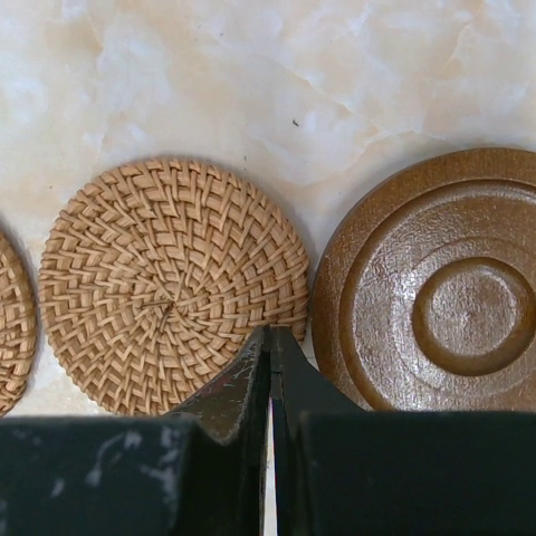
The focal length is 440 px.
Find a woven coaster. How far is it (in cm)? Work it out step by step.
Position in the image: (170, 257)
Edge pixels: (48, 338), (282, 214)
Size in pixels = sqrt((282 - 48)**2 + (338 - 214)**2) = 265 px
Real size ~ 9.7 cm
Distance from the camera = focal length * real size / size in pixels = 440 * 9.7 / 265 = 16.1 cm
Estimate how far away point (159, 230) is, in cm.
15.0
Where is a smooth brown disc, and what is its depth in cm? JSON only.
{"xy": [478, 281], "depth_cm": 14.3}
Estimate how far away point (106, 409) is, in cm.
16.5
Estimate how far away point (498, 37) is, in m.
0.135
